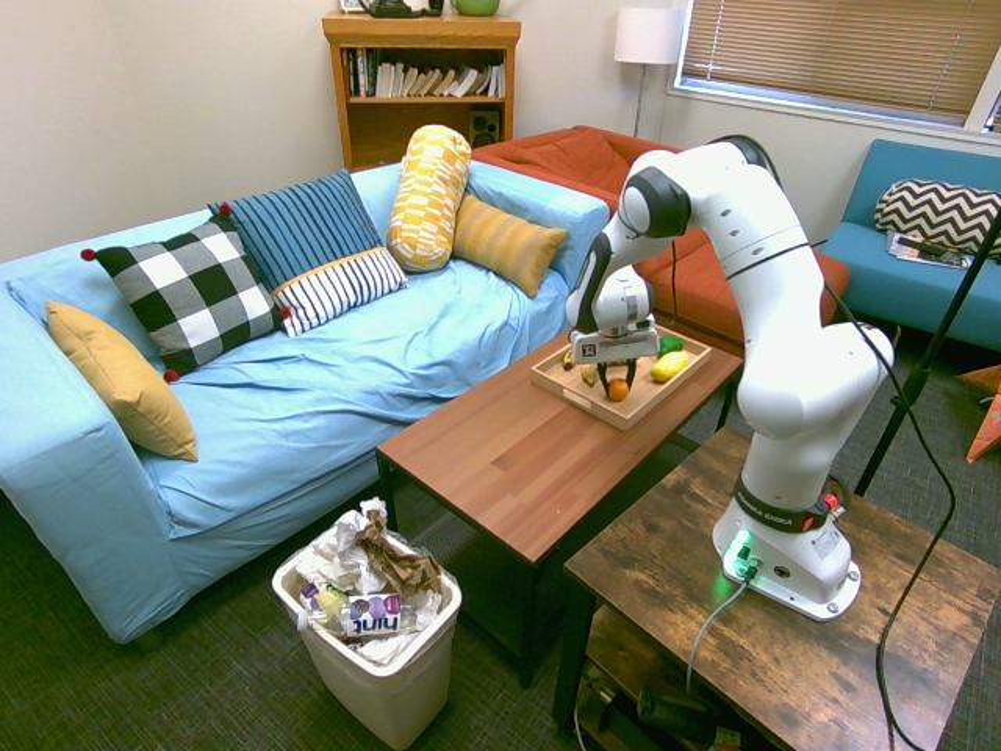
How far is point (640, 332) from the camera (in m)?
1.39
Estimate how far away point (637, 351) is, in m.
1.42
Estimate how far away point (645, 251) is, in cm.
108.3
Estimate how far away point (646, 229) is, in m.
1.05
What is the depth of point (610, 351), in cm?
142.0
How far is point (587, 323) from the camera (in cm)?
123.3
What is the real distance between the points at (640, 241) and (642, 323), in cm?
32.9
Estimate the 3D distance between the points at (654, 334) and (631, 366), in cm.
10.1
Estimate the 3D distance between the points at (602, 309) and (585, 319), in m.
0.04
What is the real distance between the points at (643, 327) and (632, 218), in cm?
36.8
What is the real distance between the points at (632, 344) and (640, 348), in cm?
2.0
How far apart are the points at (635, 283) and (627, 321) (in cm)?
7.7
